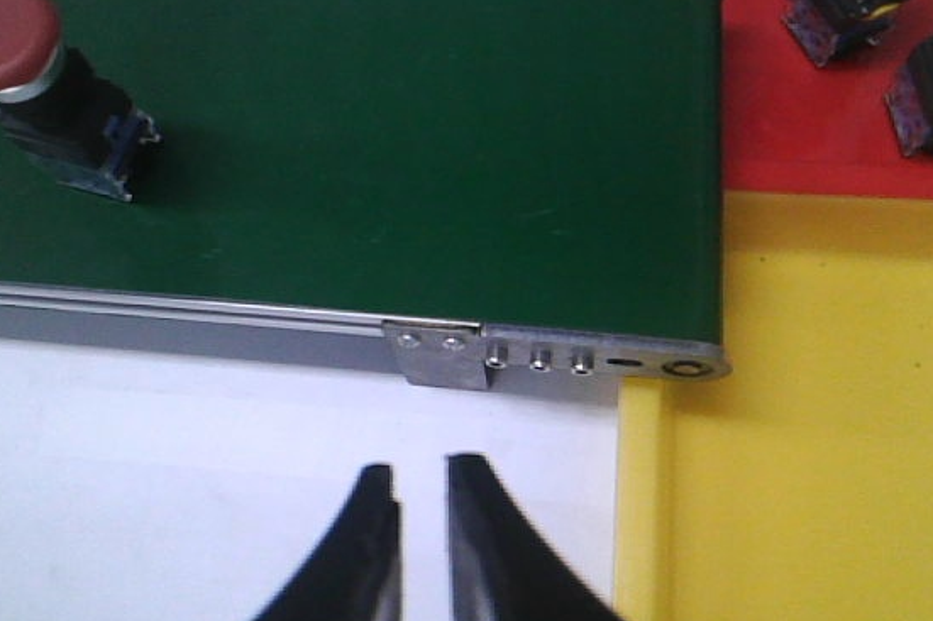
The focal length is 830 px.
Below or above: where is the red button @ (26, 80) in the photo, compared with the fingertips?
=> above
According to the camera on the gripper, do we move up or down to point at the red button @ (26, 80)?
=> up
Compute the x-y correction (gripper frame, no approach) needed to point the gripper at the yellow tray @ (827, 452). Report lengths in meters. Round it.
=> right by 0.15 m, down by 0.09 m
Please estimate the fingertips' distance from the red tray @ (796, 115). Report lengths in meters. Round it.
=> 0.32 m
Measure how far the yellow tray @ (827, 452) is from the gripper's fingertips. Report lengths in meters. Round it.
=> 0.24 m
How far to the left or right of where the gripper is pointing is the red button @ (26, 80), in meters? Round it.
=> left by 0.12 m
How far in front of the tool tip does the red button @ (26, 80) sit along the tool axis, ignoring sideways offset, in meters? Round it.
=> 0.15 m
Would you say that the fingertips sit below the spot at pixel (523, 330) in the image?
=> yes
